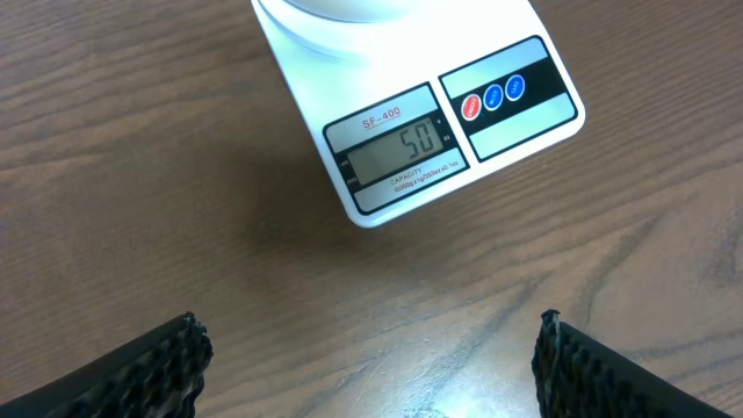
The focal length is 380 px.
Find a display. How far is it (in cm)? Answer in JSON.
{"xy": [406, 145], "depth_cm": 21.2}
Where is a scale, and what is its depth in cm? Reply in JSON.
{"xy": [432, 87], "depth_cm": 21.6}
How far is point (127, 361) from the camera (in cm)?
7.2
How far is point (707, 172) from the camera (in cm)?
22.7
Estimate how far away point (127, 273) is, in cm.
21.6
